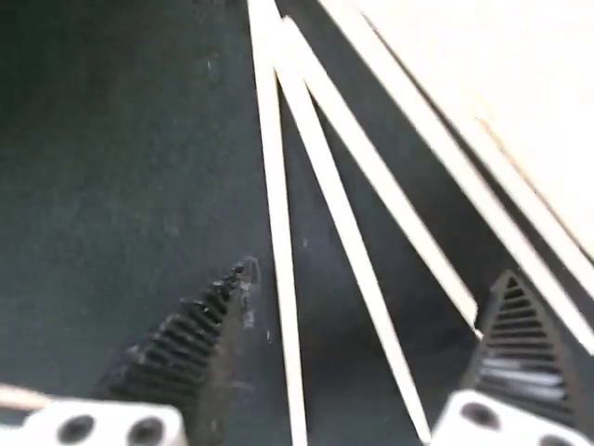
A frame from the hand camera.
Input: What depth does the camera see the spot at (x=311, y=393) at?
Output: Approximately 16.7 centimeters
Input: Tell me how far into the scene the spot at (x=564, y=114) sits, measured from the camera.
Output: Approximately 12.8 centimeters
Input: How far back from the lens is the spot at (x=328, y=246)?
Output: Approximately 14.2 centimeters
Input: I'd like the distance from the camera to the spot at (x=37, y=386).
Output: Approximately 15.8 centimeters
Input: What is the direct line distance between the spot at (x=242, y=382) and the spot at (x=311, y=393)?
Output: Approximately 2.8 centimeters
